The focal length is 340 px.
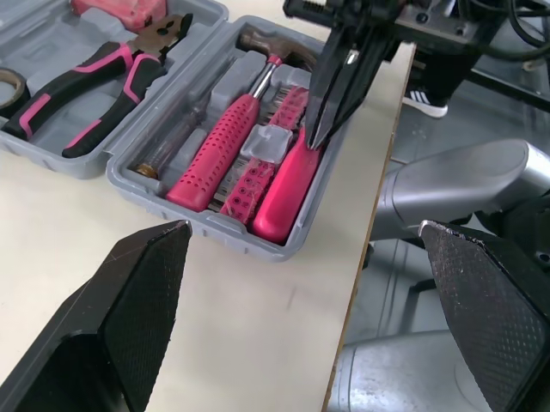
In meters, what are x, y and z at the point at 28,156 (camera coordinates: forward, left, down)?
(0.195, 0.147, -0.029)

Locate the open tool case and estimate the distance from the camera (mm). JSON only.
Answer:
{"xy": [223, 233], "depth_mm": 183}

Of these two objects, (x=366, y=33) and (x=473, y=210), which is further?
(x=473, y=210)

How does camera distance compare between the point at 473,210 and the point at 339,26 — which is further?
the point at 473,210

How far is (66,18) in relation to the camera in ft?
0.856

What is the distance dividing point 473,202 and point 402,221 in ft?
0.308

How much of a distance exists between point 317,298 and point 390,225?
30.2cm

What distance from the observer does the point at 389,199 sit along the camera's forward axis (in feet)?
1.499

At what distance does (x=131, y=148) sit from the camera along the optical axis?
201mm

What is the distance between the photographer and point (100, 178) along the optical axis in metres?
0.203

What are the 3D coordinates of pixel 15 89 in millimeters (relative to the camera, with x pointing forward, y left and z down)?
(219, 174, -77)

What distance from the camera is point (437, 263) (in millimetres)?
94

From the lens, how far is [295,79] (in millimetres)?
263

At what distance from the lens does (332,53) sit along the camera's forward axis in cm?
19.9

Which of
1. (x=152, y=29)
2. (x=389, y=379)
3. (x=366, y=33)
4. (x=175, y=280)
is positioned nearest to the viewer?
(x=175, y=280)

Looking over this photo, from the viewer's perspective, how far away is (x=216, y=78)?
10.21 inches

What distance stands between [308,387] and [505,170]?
31.8 cm

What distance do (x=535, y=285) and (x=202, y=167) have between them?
6.86 inches
